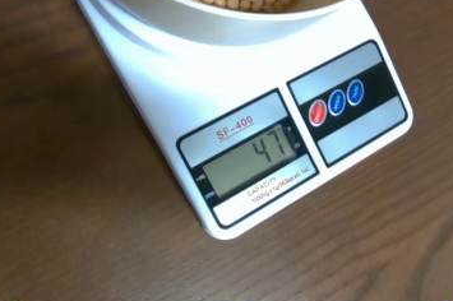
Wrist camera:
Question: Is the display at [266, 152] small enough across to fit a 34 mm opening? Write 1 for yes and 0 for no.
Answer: 1

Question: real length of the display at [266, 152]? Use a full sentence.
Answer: The true length of the display at [266, 152], not its pixel size, is 51 mm.

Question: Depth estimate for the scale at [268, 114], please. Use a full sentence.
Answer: Seen from the camera, the scale at [268, 114] lies at a depth of 232 mm.

